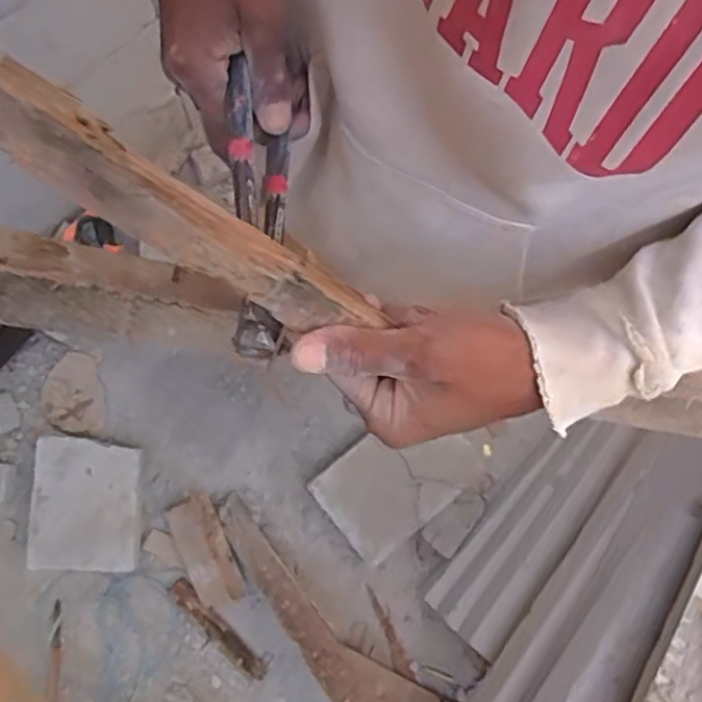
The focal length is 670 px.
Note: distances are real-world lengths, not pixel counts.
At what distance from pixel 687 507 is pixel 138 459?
0.94 meters

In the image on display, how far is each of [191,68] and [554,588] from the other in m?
1.00

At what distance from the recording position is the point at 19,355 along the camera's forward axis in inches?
53.07

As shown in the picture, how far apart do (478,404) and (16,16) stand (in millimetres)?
803

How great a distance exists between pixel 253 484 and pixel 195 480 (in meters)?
0.12

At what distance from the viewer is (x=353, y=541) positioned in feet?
4.36

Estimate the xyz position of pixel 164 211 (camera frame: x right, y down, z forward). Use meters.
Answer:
(-0.084, -0.062, 0.288)

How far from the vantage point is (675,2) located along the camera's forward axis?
0.694 ft

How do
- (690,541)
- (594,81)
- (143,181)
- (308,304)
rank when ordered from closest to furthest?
(594,81) < (143,181) < (308,304) < (690,541)

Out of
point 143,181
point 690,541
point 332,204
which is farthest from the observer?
point 690,541

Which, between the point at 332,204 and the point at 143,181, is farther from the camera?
the point at 332,204

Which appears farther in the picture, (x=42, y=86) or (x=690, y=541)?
(x=690, y=541)

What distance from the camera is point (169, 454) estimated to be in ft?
4.49

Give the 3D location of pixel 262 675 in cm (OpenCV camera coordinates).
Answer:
(-17.3, 61.0, 130.9)

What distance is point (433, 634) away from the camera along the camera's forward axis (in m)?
1.37

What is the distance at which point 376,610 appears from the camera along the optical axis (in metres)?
1.37

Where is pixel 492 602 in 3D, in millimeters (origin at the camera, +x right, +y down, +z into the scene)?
(236, 426, 1200)

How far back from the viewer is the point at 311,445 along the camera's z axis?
1.42 m

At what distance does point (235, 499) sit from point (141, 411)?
0.26 meters

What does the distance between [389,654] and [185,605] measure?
16.09 inches

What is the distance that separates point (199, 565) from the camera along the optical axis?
1277 mm

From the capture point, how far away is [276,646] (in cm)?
132.4
